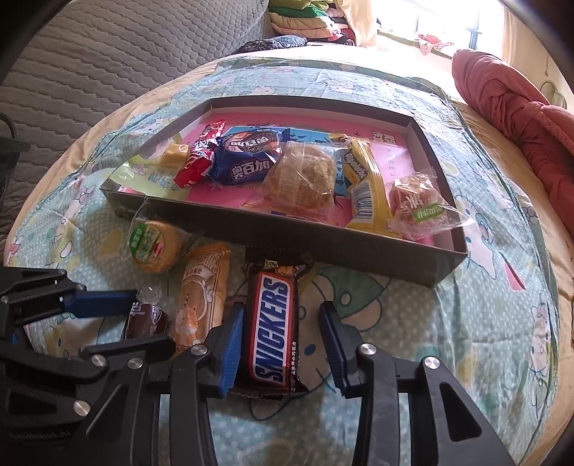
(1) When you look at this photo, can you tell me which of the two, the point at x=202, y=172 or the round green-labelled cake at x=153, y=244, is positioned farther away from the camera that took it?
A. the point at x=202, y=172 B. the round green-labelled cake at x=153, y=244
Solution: A
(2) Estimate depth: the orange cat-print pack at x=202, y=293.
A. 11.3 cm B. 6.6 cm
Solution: A
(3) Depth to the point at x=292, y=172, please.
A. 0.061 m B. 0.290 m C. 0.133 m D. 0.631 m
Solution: C
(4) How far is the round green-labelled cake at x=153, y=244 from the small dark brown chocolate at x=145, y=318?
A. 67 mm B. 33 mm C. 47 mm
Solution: C
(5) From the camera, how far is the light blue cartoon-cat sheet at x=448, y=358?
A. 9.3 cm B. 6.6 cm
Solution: A
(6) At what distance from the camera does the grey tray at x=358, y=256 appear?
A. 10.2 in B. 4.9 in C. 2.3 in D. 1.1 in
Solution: B
